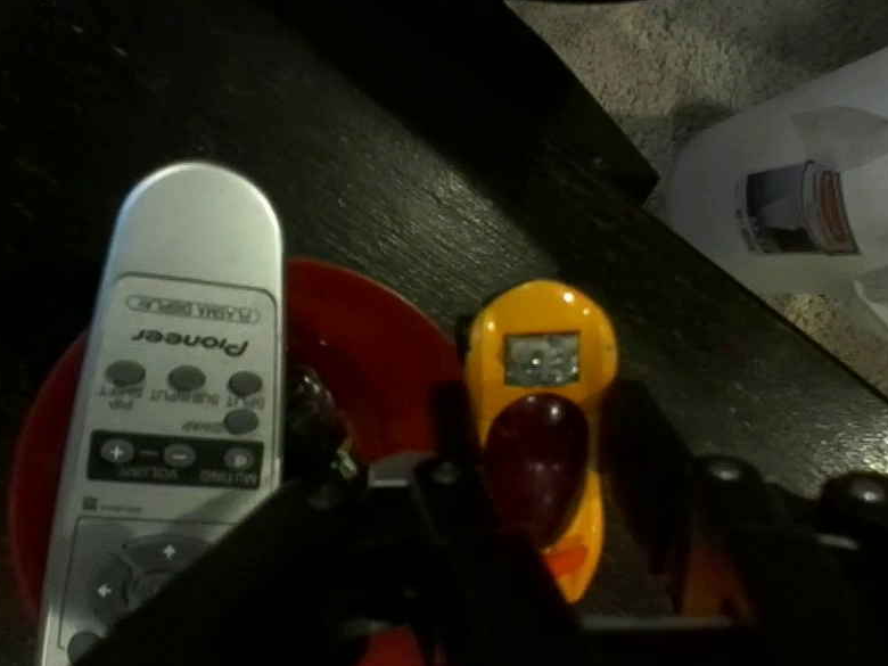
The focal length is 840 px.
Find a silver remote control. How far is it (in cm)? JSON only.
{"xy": [173, 450], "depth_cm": 17.1}
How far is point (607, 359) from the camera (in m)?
0.171
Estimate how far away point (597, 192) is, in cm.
28.6
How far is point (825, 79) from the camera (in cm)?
58.0
